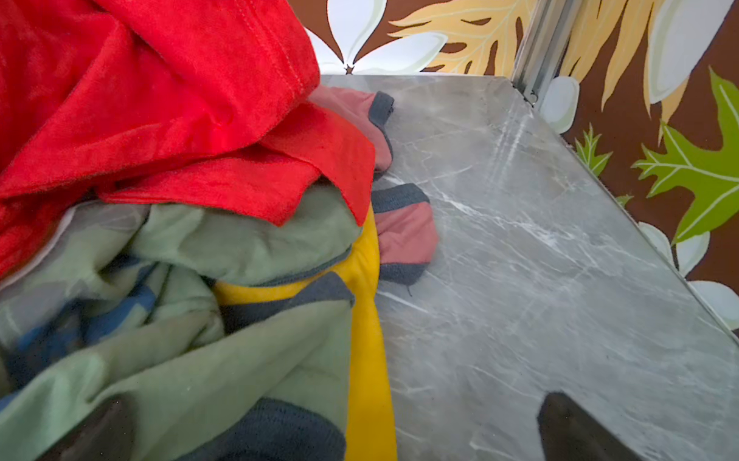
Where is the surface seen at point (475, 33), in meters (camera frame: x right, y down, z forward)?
(0.123, -0.218, 0.473)

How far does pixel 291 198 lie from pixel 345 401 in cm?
7.6

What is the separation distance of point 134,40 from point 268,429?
0.134 metres

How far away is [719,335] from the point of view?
0.263 meters

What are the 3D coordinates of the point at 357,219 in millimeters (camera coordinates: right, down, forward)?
(-7, -6, 197)

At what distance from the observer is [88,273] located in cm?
11.2

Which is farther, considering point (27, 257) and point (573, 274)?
point (573, 274)

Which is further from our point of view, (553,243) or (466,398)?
(553,243)

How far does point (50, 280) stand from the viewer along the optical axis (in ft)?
0.353

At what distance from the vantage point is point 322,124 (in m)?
0.198

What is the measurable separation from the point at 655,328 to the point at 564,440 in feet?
0.691

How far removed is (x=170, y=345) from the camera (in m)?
0.117

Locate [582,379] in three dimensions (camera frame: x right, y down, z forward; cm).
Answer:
(10.8, 7.0, 23.2)

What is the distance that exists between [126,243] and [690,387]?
27.7 cm

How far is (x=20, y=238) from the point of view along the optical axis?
106 mm

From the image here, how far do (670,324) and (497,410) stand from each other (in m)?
0.127

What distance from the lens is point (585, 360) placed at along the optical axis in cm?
23.9

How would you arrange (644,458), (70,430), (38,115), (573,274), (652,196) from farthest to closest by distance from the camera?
1. (652,196)
2. (573,274)
3. (644,458)
4. (38,115)
5. (70,430)

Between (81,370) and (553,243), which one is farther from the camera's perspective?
(553,243)

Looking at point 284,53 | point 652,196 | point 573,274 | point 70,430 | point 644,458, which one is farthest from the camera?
point 652,196

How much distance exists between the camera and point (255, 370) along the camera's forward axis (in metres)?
0.127

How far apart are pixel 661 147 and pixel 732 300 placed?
0.398 ft

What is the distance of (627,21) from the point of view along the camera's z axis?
15.26 inches
